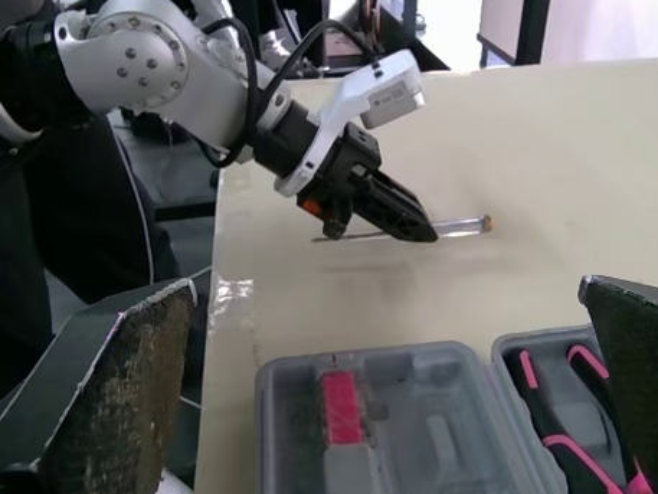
Prompt: What is the distance between pixel (424, 416) and pixel (49, 111), measured point to point (cm)?
Response: 28.0

Prompt: Next: pixel (403, 450) or pixel (150, 49), which is closer to the camera?
Response: pixel (403, 450)

Prompt: Which is farther out, pixel (447, 244) or pixel (49, 111)?
Response: pixel (447, 244)

Prompt: Distance of pixel (373, 262) from the lens (cm)?
Response: 40.8

Prompt: In terms of distance from the camera, does pixel (424, 416) exceed pixel (565, 257)? (yes/no)
Response: no

